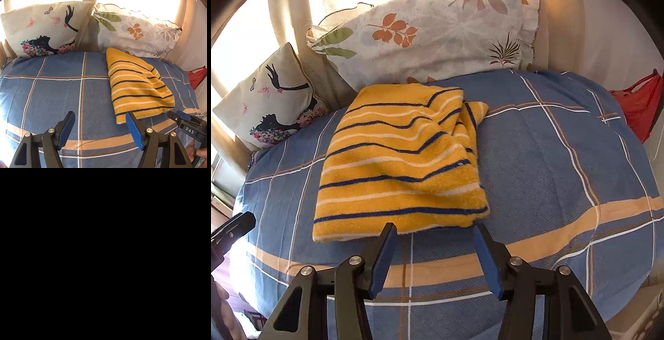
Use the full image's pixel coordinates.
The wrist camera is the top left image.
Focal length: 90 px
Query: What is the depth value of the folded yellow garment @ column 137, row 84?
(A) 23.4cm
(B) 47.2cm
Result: A
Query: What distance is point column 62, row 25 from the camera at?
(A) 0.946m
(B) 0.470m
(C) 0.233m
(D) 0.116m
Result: C
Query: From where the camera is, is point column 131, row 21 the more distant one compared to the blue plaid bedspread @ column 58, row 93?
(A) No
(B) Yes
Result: B
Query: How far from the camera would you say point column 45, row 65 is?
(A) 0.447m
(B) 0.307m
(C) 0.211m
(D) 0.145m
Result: B
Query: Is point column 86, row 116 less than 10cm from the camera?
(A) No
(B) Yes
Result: A
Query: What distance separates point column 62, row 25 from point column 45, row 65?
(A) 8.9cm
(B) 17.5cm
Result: B
